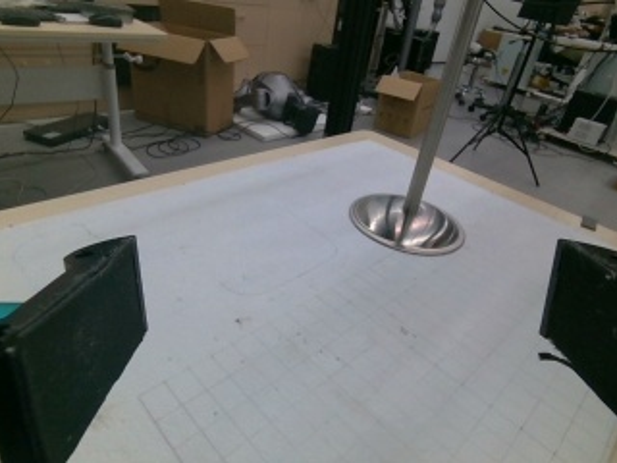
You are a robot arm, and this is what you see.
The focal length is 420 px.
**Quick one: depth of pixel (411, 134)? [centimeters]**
293.1 centimeters or so.

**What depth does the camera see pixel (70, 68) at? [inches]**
I'd say 68.7 inches.

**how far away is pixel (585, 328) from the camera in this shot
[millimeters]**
I'd say 82 millimeters.

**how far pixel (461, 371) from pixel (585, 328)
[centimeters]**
That's roughly 29.1 centimeters.

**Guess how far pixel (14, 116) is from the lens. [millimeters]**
Pixel (14, 116) sits about 2223 millimeters away.

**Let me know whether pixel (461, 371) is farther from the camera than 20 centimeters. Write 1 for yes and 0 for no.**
1

